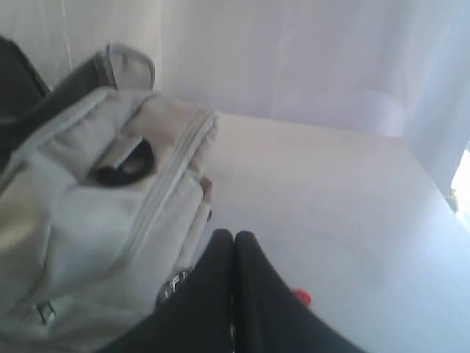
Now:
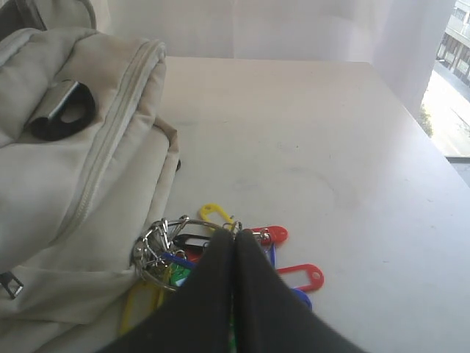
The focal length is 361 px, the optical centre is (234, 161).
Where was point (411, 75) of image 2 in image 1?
[443, 155]
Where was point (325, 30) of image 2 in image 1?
[361, 103]
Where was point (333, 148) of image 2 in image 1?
[360, 219]
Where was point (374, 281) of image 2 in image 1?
out of view
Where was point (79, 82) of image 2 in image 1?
[143, 139]
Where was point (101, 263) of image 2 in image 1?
[131, 304]
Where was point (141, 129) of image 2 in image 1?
[189, 184]
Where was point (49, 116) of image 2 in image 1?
[115, 166]
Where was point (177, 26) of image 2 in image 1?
[223, 84]
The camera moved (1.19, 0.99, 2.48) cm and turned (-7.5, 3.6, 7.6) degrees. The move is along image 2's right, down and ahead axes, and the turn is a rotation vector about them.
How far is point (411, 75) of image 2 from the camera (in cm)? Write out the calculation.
Match in image 1: (443, 155)
Lens distortion: small
With the camera's turn undone = (443, 155) rotated by (7.5, -3.6, -7.6) degrees = (411, 83)
Parallax in y = 83 - 75 = 8 px, too small to triangulate
Depth by eye ~ 75.1 cm
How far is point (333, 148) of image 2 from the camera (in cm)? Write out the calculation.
Match in image 1: (360, 219)
Lens distortion: small
With the camera's turn undone = (360, 219) rotated by (7.5, -3.6, -7.6) degrees = (337, 156)
Parallax in y = 156 - 148 = 8 px, too small to triangulate
Depth by eye ~ 45.7 cm
